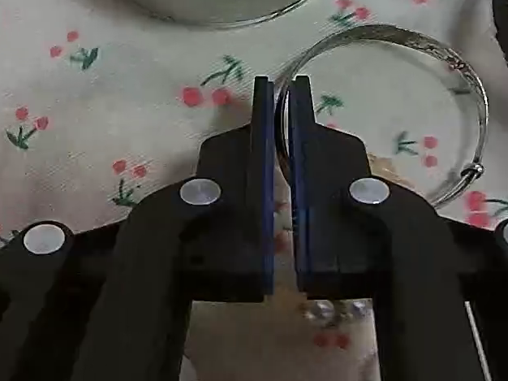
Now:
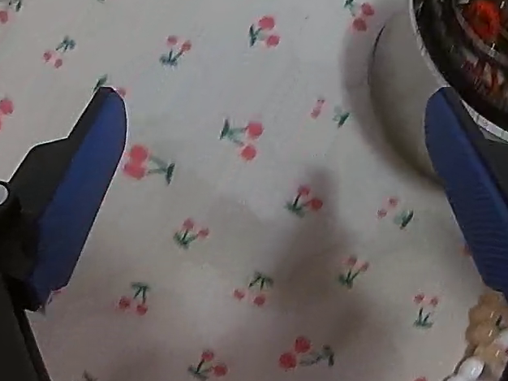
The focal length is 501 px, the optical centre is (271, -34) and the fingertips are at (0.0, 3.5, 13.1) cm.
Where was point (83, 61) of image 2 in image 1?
out of view
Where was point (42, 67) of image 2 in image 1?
out of view
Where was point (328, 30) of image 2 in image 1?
out of view
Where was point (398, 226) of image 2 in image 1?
[82, 67]
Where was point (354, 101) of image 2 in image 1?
out of view
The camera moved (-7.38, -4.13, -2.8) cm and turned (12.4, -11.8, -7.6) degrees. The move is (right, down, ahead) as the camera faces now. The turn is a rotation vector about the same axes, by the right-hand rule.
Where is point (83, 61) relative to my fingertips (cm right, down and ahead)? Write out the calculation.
Same point in image 1: out of view, so can't triangulate
Depth ≈ 18.1 cm
Right of the camera ≈ -7.2 cm
Down from the camera ≈ 3.7 cm
Offset = (right, down, depth) - fingertips = (-7.2, 3.7, 18.1) - (0.0, 3.5, 13.1) = (-7.2, 0.2, 5.0) cm
Would the fingertips close on that exact spot? no
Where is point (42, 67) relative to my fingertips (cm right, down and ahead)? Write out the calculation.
Same point in image 1: out of view, so can't triangulate
Depth ≈ 17.7 cm
Right of the camera ≈ -8.9 cm
Down from the camera ≈ 3.9 cm
Offset = (right, down, depth) - fingertips = (-8.9, 3.9, 17.7) - (0.0, 3.5, 13.1) = (-8.9, 0.4, 4.6) cm
Would the fingertips close on that exact spot? no
